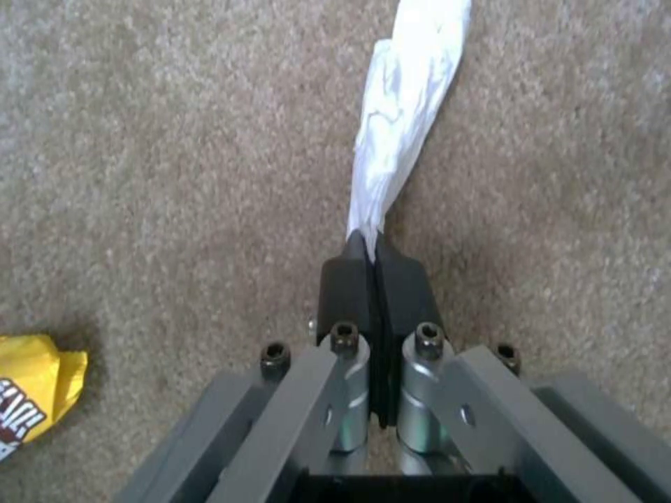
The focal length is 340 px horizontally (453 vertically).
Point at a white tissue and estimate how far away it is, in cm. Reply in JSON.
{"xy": [413, 63], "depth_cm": 13.1}
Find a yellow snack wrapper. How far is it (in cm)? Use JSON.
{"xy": [40, 378], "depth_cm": 13.2}
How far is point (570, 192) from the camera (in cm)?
13.6
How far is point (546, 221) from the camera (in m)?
0.137
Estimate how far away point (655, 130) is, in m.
0.133
